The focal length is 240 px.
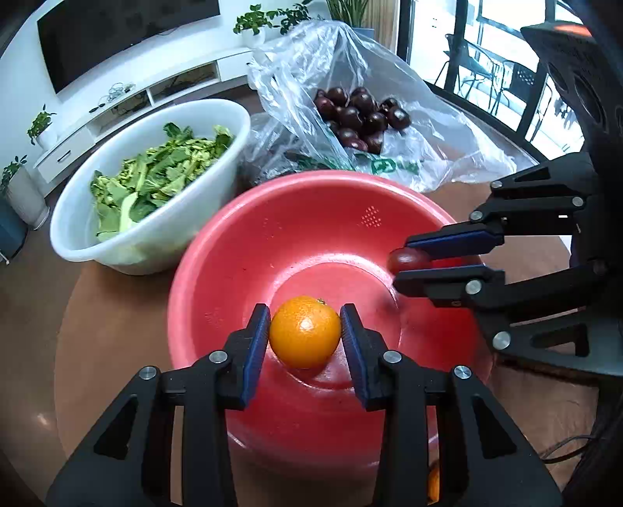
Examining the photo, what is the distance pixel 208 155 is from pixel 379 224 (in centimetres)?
16.8

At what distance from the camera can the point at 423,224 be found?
157mm

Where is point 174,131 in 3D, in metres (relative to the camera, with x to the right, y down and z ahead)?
(-0.168, -0.154, 0.251)

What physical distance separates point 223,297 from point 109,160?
25.7 centimetres

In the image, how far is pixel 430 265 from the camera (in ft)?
0.421

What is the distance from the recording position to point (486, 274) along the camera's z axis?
0.268ft

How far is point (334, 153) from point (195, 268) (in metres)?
0.135

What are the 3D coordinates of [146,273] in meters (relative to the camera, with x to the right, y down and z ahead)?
(-0.147, 0.022, 0.188)

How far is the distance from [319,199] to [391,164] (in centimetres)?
7.7

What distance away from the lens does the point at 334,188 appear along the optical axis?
0.175 meters

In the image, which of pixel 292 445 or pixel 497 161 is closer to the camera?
pixel 292 445

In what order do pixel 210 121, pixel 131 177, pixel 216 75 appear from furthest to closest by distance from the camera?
pixel 216 75
pixel 210 121
pixel 131 177

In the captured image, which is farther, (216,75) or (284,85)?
(216,75)

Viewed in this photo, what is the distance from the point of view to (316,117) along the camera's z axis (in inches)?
7.43

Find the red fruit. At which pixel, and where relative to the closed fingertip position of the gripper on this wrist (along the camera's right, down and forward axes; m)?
[407, 260], offset (0.058, -0.029, -0.004)

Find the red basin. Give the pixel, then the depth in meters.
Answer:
(273, 218), 0.175 meters

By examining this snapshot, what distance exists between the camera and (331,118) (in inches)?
10.04

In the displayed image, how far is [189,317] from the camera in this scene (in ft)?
0.388

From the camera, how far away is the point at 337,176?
17.4 cm
